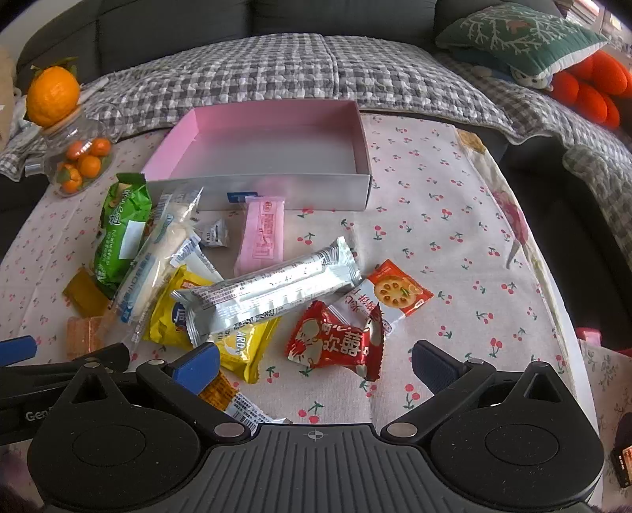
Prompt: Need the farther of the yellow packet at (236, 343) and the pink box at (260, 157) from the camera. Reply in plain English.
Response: Comparing how far the yellow packet at (236, 343) and the pink box at (260, 157) are from the camera, the farther is the pink box.

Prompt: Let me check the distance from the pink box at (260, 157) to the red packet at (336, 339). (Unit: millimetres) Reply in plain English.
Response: From the pink box at (260, 157) to the red packet at (336, 339) it is 268 mm.

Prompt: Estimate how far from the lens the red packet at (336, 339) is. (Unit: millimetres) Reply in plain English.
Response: In this image, the depth of the red packet at (336, 339) is roughly 185 mm.

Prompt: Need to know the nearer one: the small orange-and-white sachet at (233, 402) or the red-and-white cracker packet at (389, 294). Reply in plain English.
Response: Between the small orange-and-white sachet at (233, 402) and the red-and-white cracker packet at (389, 294), the one that comes first in depth is the small orange-and-white sachet.

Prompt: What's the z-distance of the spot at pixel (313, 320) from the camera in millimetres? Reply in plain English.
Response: The picture puts the spot at pixel (313, 320) at a depth of 213 mm.

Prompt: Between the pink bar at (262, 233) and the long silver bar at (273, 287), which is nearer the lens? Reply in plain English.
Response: The nearer to the camera, of the long silver bar at (273, 287) and the pink bar at (262, 233), is the long silver bar.

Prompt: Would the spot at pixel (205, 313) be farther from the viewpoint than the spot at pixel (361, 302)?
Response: nope

